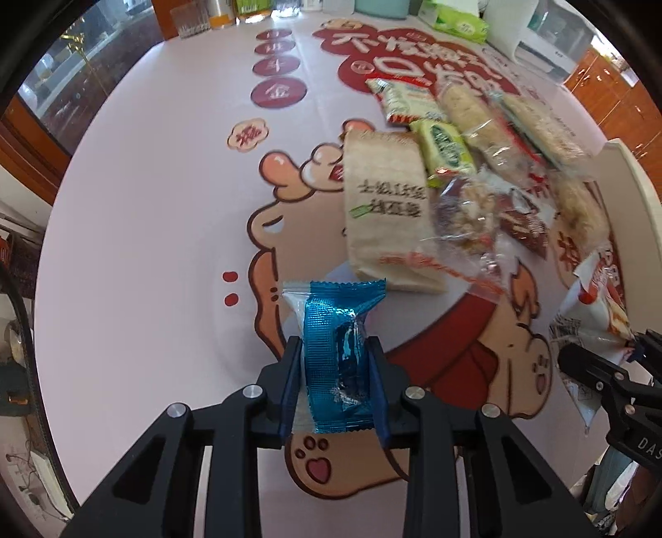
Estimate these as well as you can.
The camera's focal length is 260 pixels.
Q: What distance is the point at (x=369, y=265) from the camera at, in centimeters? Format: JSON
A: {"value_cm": 13.6}
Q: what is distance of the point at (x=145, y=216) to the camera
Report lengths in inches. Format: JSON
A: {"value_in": 6.1}
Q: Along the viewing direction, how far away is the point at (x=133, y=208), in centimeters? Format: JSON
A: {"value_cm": 15.7}
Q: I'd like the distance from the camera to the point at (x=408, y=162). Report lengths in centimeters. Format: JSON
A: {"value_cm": 15.6}
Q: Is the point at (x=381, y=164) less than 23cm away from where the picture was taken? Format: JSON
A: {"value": true}
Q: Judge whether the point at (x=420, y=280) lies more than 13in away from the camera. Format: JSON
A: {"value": false}
